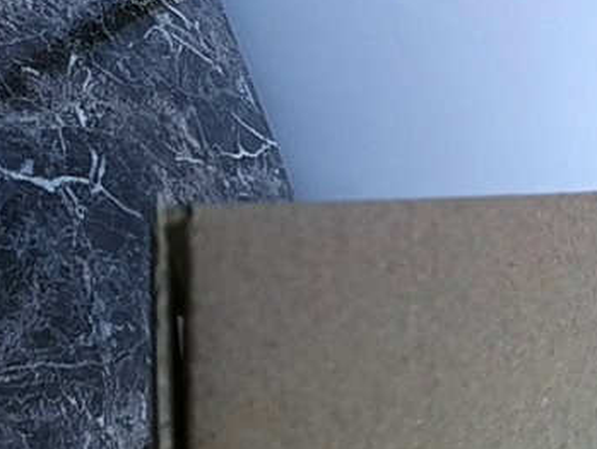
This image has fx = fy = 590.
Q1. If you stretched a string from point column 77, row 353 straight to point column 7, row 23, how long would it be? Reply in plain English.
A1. My estimate is 19.8 cm.

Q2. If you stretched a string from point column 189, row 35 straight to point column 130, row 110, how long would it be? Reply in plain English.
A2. My estimate is 21.0 cm.

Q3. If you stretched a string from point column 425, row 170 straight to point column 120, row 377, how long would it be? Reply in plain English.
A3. My estimate is 53.6 cm.

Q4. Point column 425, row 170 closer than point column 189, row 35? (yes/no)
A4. No

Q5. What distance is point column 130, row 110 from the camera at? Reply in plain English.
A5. 41.0 cm from the camera.

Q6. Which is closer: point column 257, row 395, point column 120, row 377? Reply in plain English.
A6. Point column 257, row 395 is in front.

